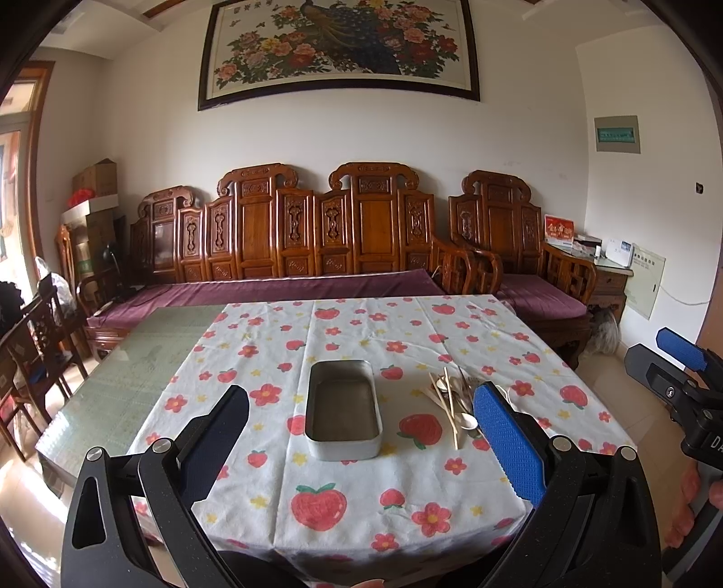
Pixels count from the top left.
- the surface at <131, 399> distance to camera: 47 centimeters.
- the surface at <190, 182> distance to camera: 143 centimeters.
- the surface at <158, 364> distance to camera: 60 centimeters.
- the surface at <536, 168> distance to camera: 147 centimeters.
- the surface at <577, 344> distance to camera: 119 centimeters.
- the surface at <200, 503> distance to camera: 29 centimeters.
